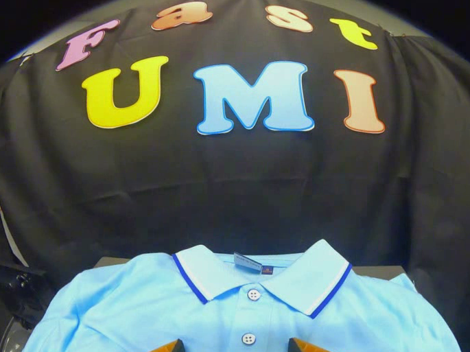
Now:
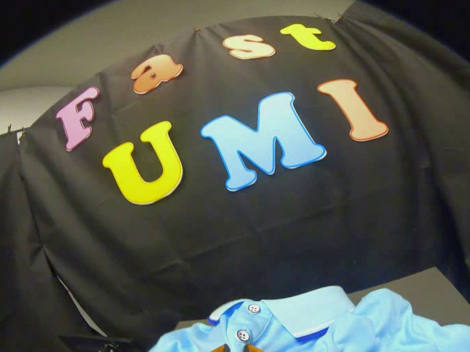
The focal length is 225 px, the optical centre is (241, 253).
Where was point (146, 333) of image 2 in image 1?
[65, 267]
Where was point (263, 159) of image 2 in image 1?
[246, 113]
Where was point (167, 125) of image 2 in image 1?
[164, 59]
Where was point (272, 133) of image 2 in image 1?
[267, 93]
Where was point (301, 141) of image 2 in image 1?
[293, 108]
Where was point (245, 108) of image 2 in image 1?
[252, 64]
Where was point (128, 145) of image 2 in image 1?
[115, 71]
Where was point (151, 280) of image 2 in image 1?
[85, 212]
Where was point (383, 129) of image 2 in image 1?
[380, 128]
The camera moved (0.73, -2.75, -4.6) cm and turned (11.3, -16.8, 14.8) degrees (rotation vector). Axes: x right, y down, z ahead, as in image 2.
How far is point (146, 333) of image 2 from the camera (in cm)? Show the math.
Same point in image 1: (65, 267)
Lens distortion: too large to triangulate
Depth by eye ≈ 94.3 cm
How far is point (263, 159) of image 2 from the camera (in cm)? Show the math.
Same point in image 1: (246, 113)
Lens distortion: too large to triangulate
Depth by eye ≈ 67.0 cm
